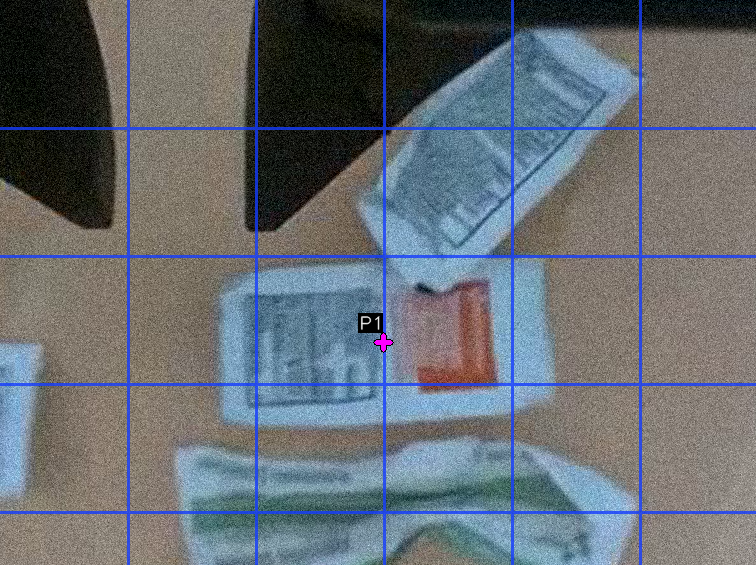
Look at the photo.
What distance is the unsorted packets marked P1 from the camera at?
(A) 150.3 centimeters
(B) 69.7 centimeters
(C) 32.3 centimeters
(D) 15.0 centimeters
D

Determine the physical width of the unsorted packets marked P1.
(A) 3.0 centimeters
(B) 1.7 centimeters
A

